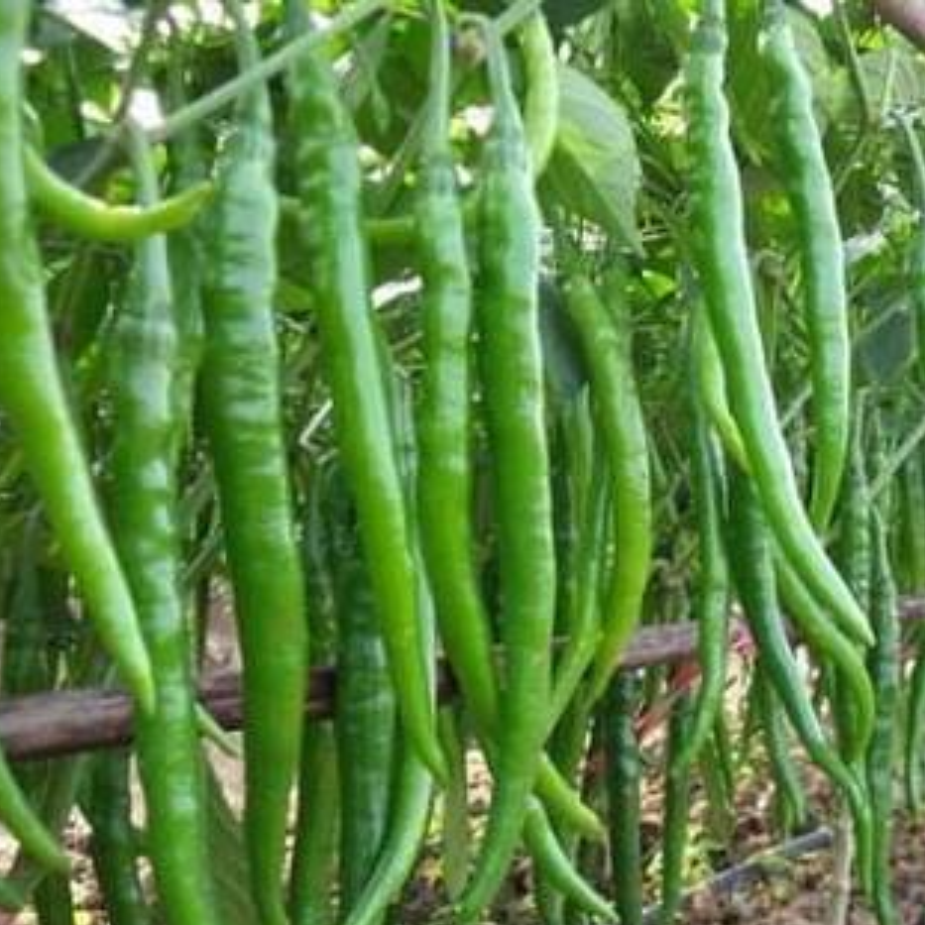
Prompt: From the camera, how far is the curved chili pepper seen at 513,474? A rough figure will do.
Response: 66 cm

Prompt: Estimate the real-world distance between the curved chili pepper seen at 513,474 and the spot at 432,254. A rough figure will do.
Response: 7 cm

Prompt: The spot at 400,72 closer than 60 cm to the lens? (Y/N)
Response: N

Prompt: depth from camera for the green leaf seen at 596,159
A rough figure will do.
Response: 82 cm

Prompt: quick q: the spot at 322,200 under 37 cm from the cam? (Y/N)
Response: N

